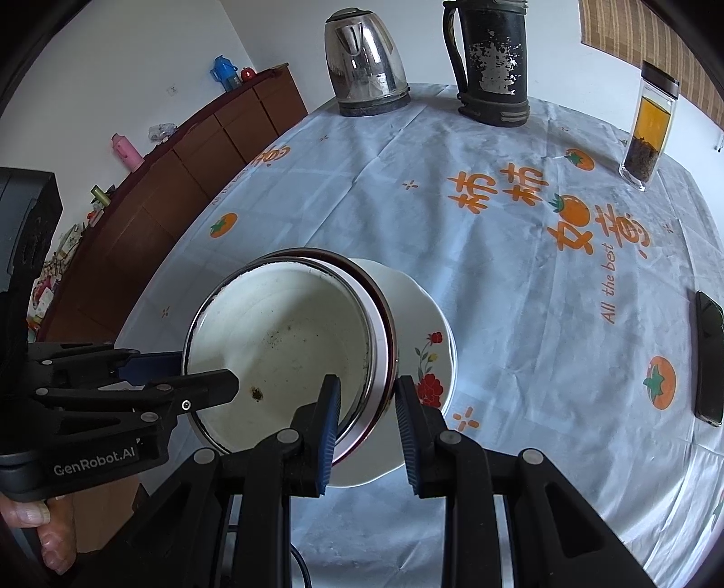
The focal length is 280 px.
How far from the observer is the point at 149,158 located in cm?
129.0

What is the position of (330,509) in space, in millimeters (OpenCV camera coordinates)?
(-28, 159, 180)

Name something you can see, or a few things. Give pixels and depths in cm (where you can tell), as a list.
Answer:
- wooden sideboard [150, 204]: 130.3 cm
- tea bottle [650, 127]
- phone [708, 358]
- white flowered plate [426, 335]: 19.2 cm
- steel kettle [364, 59]
- black thermos [491, 64]

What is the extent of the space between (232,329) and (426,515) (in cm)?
19.1

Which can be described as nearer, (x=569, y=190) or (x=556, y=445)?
(x=556, y=445)

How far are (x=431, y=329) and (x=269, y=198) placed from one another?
0.338m

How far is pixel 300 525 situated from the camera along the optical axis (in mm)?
177

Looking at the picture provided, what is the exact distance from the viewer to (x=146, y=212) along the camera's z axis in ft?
4.288

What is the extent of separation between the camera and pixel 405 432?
92 mm

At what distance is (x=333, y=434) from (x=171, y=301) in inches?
14.87

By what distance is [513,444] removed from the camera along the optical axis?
0.172 m

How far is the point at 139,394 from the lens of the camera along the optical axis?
81mm

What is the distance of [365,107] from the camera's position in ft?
1.484

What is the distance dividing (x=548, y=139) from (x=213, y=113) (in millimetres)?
2025

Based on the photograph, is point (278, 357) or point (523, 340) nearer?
point (278, 357)

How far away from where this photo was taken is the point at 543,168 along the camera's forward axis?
0.292 meters

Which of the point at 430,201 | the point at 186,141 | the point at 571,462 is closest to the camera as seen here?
the point at 571,462

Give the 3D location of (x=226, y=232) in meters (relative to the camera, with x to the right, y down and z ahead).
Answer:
(-0.214, -0.123, 0.380)
